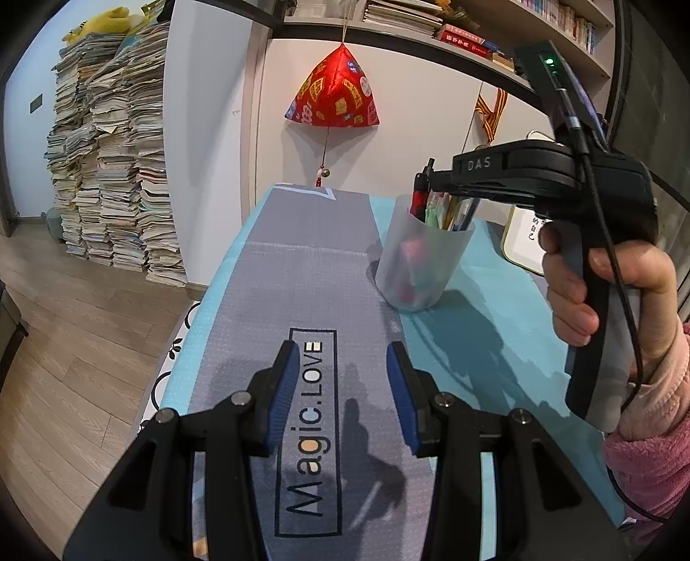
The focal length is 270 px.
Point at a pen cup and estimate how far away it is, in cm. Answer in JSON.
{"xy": [420, 258], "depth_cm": 21.6}
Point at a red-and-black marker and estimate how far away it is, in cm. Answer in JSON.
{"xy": [418, 195], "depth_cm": 22.7}
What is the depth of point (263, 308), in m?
0.23
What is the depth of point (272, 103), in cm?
51.0
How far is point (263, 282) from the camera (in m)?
0.25
